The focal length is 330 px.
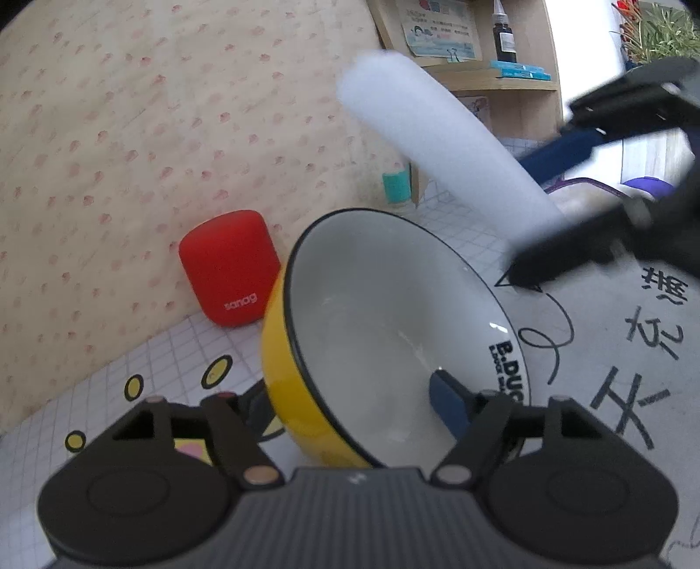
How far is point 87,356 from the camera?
232mm

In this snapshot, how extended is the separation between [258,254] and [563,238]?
21.4 cm

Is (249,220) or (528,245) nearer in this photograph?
(528,245)

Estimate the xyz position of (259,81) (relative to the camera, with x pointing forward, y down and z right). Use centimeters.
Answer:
(23.7, -20.2, -8.9)

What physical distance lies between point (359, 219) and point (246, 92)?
0.724 ft

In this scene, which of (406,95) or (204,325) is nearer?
(406,95)

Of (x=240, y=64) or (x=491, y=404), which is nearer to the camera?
(x=491, y=404)

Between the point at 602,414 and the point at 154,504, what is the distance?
0.186m

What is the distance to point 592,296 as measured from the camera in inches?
7.80

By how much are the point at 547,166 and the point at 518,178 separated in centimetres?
5.6

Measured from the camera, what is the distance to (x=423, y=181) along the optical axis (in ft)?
1.243

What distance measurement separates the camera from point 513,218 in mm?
91

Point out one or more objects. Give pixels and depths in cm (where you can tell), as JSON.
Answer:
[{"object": "wooden shelf", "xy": [503, 83], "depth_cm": 23.4}, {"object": "sponge", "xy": [438, 145], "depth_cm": 8.4}, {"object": "white table cover", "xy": [635, 350]}, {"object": "red speaker", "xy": [230, 267], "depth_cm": 22.9}, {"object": "teal-capped bottle", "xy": [396, 186], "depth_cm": 32.6}, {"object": "bowl", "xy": [385, 333]}]

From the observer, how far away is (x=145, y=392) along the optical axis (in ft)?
0.680

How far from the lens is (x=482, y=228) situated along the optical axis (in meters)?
0.316

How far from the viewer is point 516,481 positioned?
5.0cm

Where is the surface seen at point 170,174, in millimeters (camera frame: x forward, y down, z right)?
(230, -109, -160)

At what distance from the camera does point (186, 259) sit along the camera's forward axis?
224 millimetres
